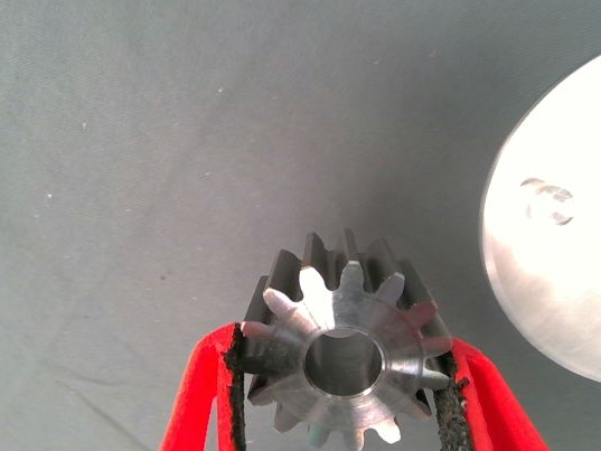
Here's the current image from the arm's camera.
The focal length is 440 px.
Verify: the spot at (553, 401) has smaller depth from the camera than the steel planetary gear @ (345, 354).
A. No B. Yes
-> A
Verify: the spot at (206, 321) has smaller depth from the camera than the spot at (509, 208).
A. No B. Yes
-> A
Verify: the spot at (462, 320) has smaller depth from the camera than the spot at (193, 368).
A. Yes B. No
-> B
Verify: the spot at (366, 341) has smaller depth from the camera than the spot at (419, 18).
A. Yes B. No
-> A
Next, the distance between the spot at (193, 368) and the spot at (419, 18).
A. 25.8 centimetres B. 77.3 centimetres C. 14.9 centimetres D. 44.7 centimetres
-> C
I'd like to know the distance between the steel planetary gear @ (345, 354) and the spot at (366, 341).
-> 0.6 centimetres
